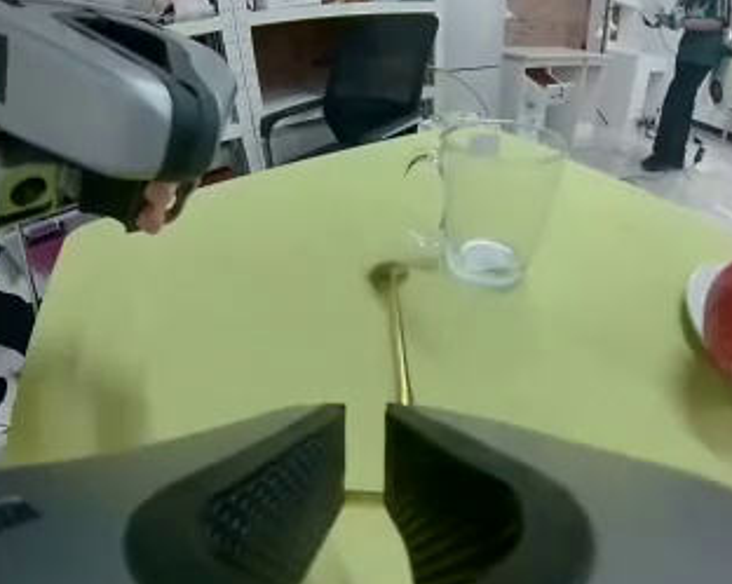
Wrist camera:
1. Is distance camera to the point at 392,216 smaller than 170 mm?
no
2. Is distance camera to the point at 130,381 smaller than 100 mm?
no
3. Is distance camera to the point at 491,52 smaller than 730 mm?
no
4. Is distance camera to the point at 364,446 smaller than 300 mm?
yes
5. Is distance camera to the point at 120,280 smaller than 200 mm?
no
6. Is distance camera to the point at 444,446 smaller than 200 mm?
yes
